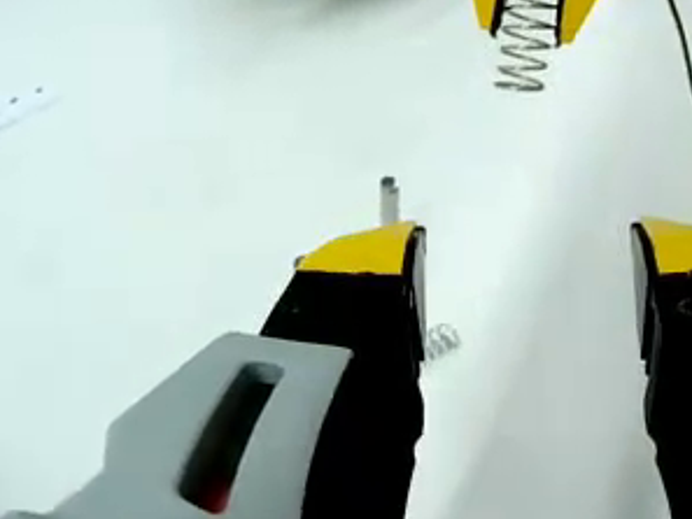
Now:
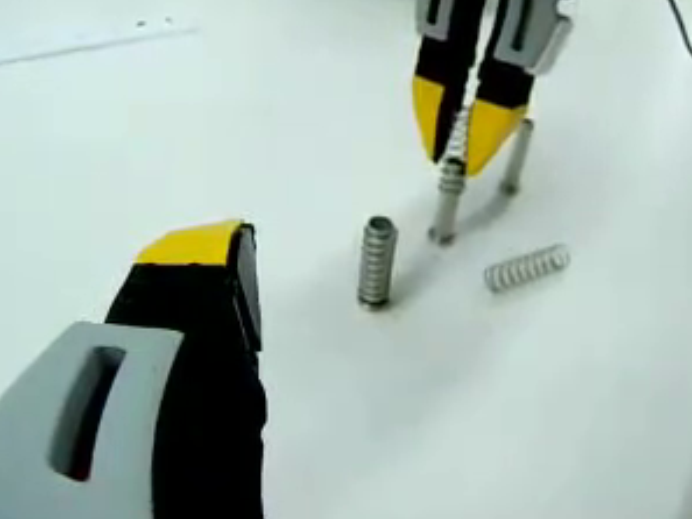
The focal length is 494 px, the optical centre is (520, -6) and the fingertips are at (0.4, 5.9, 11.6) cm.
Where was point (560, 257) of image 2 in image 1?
[448, 332]
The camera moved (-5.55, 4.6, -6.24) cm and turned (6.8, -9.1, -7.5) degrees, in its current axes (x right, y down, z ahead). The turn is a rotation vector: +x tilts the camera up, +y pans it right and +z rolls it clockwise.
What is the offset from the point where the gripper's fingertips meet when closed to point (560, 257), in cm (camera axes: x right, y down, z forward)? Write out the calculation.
Match in image 1: (448, 332)
Lens distortion: too large to triangulate
Estimated depth ≈ 27.2 cm
Right of the camera ≈ 2.5 cm
Down from the camera ≈ 16.1 cm
From the fingertips = (right, down, depth) - fingertips = (2.5, 16.1, 27.2) - (0.4, 5.9, 11.6) = (2.1, 10.2, 15.6) cm
Between the fingers? no
